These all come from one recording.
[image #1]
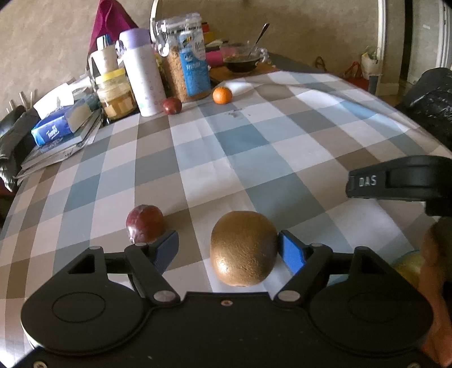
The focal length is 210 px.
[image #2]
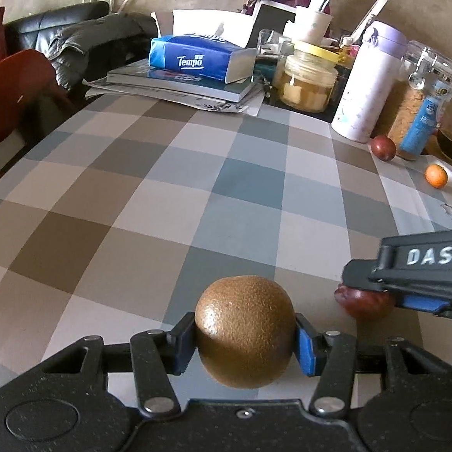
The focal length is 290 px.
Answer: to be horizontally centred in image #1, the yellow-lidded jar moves right.
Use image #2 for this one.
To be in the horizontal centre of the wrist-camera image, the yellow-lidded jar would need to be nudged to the left.
